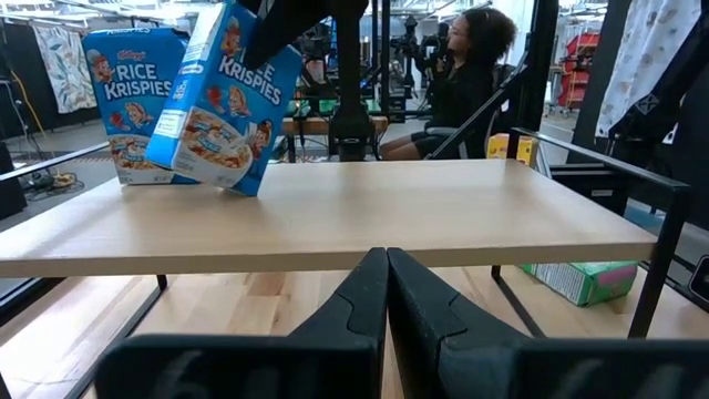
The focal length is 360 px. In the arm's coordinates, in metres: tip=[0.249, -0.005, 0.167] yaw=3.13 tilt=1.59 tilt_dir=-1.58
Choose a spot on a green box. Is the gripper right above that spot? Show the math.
Green box: at (589, 283)
Where the gripper would land: (390, 365)
Offset right in the picture ~ 0.221 m
Offset up in the picture ~ 0.220 m
Picture right, in the arm's axes = (cos(yaw), sin(yaw)) = (cos(3.13), sin(3.13)) = (-1.000, 0.012)
Picture up, in the arm's axes = (-sin(yaw), cos(yaw)) = (-0.012, -1.000)
Move = offset right * picture right + offset up * picture up = 0.221 * (-1.000, 0.012) + 0.220 * (-0.012, -1.000) = (-0.224, -0.217) m
Goal = tip + move = (0.249, -0.005) + (-0.224, -0.217) = (0.025, -0.222) m
Length of the move = sqrt((-0.224)**2 + (-0.217)**2) = 0.312 m
Lined up (within 0.02 m)? 0.312 >= 0.02, so no
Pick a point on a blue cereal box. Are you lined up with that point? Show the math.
Blue cereal box: at (134, 55)
Where the gripper would land: (390, 365)
Offset right in the picture ~ -0.182 m
Offset up in the picture ~ 0.200 m
Picture right, in the arm's axes = (cos(yaw), sin(yaw)) = (cos(3.13), sin(3.13)) = (-1.000, 0.012)
Picture up, in the arm's axes = (-sin(yaw), cos(yaw)) = (-0.012, -1.000)
Move = offset right * picture right + offset up * picture up = -0.182 * (-1.000, 0.012) + 0.200 * (-0.012, -1.000) = (0.180, -0.202) m
Goal = tip + move = (0.249, -0.005) + (0.180, -0.202) = (0.429, -0.207) m
Length of the move = sqrt(0.180**2 + (-0.202)**2) = 0.271 m
Lined up (within 0.02 m)? 0.271 >= 0.02, so no
